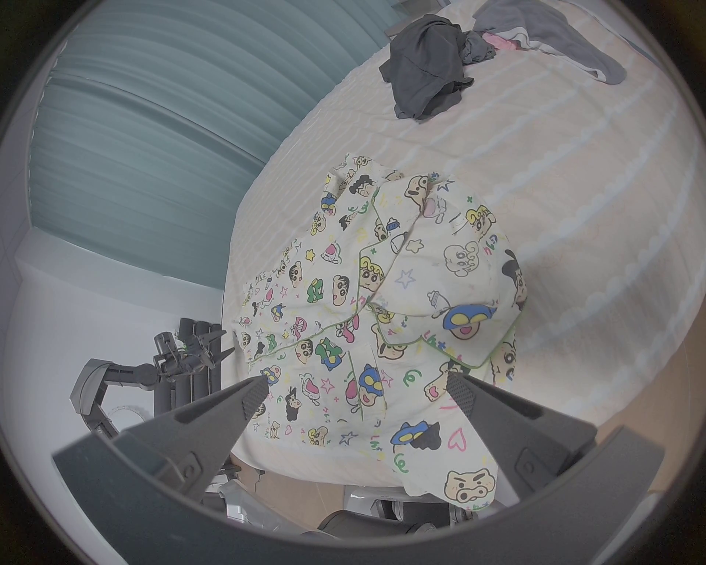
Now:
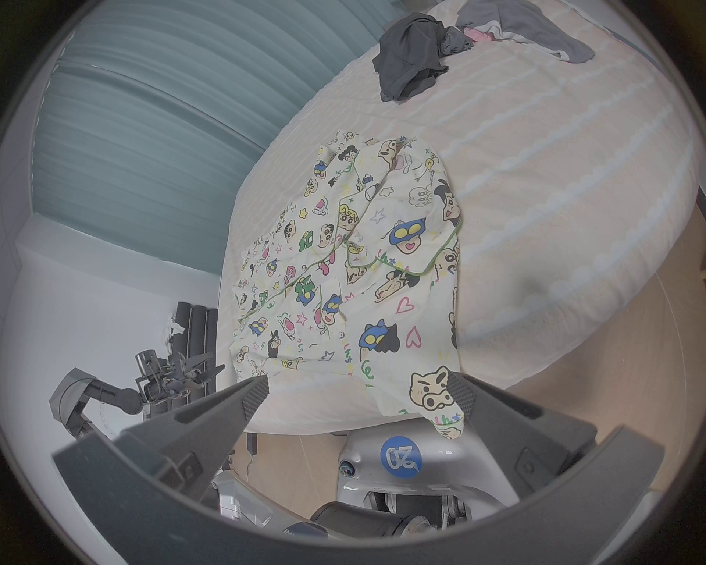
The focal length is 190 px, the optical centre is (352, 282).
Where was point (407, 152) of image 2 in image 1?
[442, 195]
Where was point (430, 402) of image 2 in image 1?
[464, 496]
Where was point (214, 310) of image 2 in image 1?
[218, 326]
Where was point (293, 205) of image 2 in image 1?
[297, 243]
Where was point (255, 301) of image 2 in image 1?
[261, 344]
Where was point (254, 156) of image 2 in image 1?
[253, 170]
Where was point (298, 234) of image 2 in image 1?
[305, 279]
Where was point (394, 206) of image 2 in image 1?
[427, 269]
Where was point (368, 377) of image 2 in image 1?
[402, 470]
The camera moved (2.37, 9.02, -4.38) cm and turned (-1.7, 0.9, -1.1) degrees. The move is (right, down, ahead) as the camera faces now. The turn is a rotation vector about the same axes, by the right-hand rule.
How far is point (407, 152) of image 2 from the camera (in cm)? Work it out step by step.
Match in image 1: (442, 195)
Lens distortion: too large to triangulate
Estimated depth ≈ 24.9 cm
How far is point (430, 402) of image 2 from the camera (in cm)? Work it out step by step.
Match in image 1: (464, 496)
Lens distortion: too large to triangulate
Estimated depth ≈ 15.8 cm
